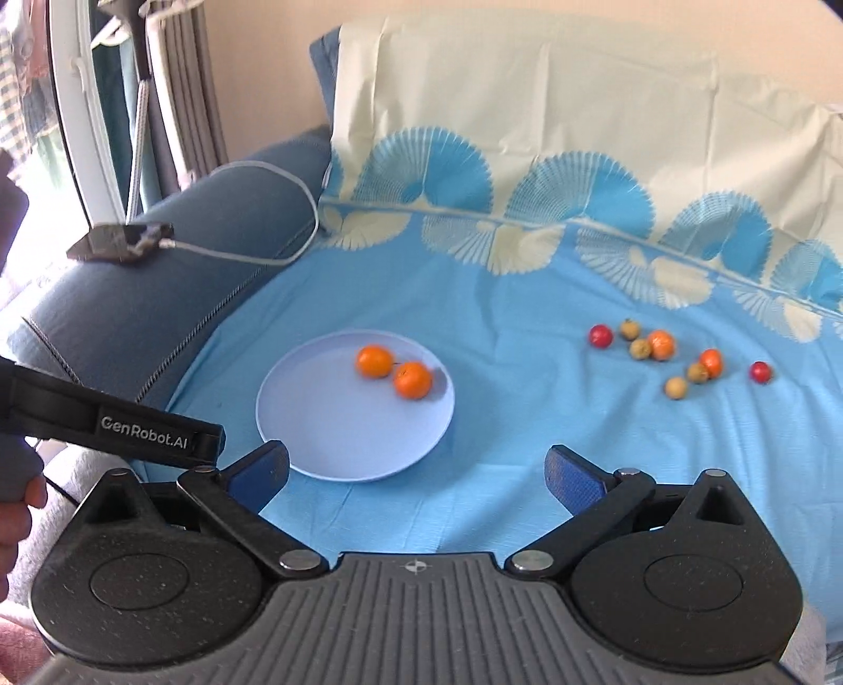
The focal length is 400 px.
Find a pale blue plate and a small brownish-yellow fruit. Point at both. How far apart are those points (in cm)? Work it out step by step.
Pale blue plate: at (346, 427), depth ≈ 38.2 cm
Small brownish-yellow fruit: at (677, 386), depth ≈ 38.9 cm
Difference across the image ≈ 37.5 cm
Depth difference = 38.9 - 38.2 = 0.7 cm
Total distance = √(difference across the image² + depth difference²) = √(37.5² + 0.7²) = 37.5 cm
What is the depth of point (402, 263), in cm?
61.4
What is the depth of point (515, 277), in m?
0.58
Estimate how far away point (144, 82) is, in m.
0.54
